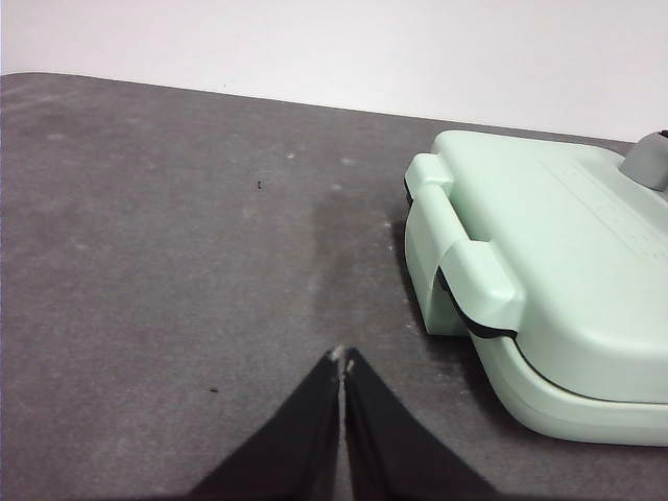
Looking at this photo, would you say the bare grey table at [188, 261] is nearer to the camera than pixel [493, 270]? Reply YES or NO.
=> NO
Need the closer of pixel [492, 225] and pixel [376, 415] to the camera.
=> pixel [376, 415]
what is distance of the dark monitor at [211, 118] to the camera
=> not in view
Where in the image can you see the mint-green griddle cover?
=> [564, 261]
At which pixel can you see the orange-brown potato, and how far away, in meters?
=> orange-brown potato not visible
